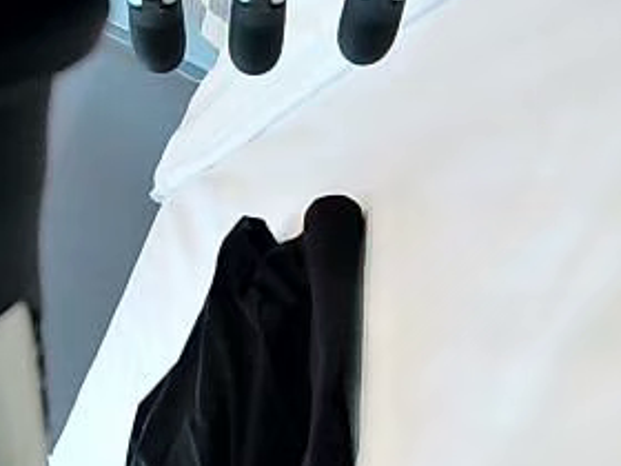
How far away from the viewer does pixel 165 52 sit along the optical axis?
175 millimetres

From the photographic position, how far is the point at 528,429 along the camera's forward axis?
0.287m

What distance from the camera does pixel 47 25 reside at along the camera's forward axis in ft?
0.186

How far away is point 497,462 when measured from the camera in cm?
29.3

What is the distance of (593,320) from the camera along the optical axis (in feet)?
0.930

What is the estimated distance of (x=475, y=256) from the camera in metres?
0.357

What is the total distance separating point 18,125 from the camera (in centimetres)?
5.9

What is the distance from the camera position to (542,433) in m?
0.280
